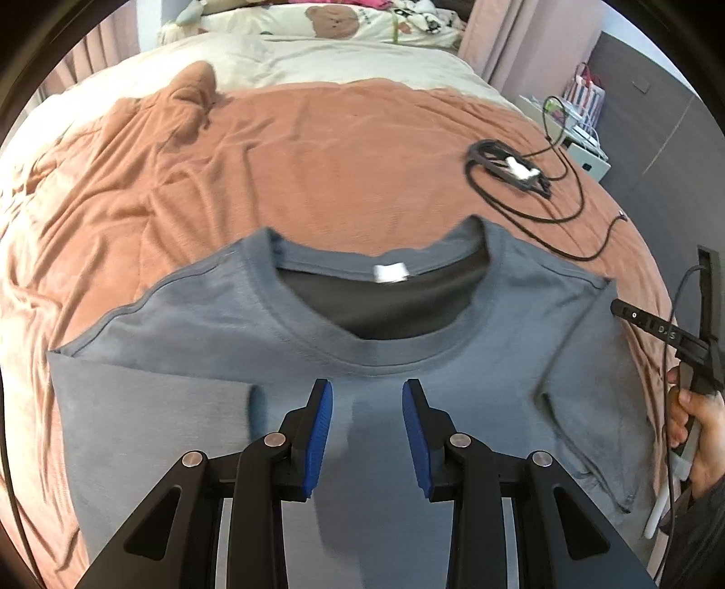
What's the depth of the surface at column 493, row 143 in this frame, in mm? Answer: 291 millimeters.
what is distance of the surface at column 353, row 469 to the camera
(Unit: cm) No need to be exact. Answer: 15 centimeters.
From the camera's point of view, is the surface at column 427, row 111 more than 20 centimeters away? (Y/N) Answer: Y.
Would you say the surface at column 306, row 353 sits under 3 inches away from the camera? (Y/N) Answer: N.
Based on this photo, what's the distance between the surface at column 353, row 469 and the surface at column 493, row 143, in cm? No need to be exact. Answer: 39 centimeters.
